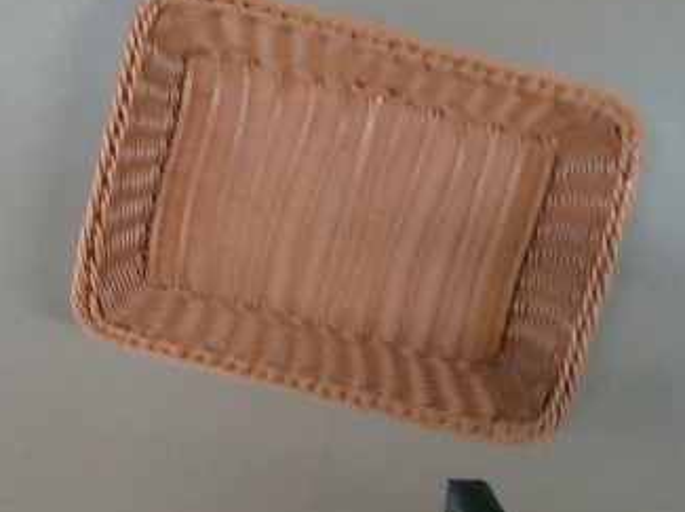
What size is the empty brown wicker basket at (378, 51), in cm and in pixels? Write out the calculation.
Actual size ≈ 34.1 cm
Opposite edges: (102, 147), (607, 279)
Apparent size = √((607 − 102)² + (279 − 147)²) = 522 px
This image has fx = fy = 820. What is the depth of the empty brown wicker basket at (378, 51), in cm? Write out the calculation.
Distance from the camera = focal length × actual size / apparent size = 820 × 34.1 / 522 = 53.6 cm
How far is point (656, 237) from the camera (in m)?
0.600
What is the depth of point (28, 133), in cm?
58.7
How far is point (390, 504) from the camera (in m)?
0.620
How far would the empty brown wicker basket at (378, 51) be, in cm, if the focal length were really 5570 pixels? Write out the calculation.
Distance from the camera = focal length × actual size / apparent size = 5570 × 34.1 / 522 = 363.9 cm
